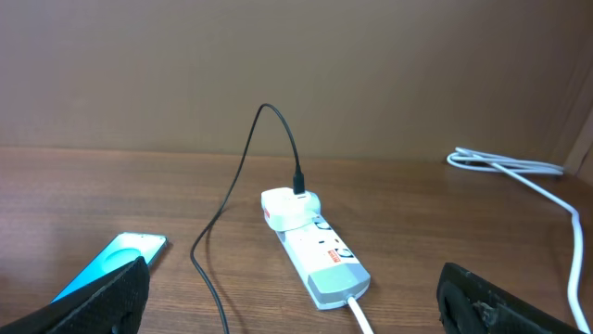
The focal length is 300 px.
The point at (307,302) closer than 180 millimetres to the lens?
(A) No
(B) Yes
=> (A)
For my depth test, please say which of the point at (222,173) and the point at (350,211) is the farther object.
(A) the point at (222,173)
(B) the point at (350,211)
=> (A)
what's the real distance the point at (216,248) to the point at (350,211)
(A) 206 millimetres
(B) 346 millimetres
(C) 73 millimetres
(D) 123 millimetres
=> (A)
Estimate the camera's range to the point at (399,315).
(A) 587 millimetres
(B) 297 millimetres
=> (B)
The point at (89,290) — depth?
(A) 37 millimetres
(B) 70 millimetres
=> (B)
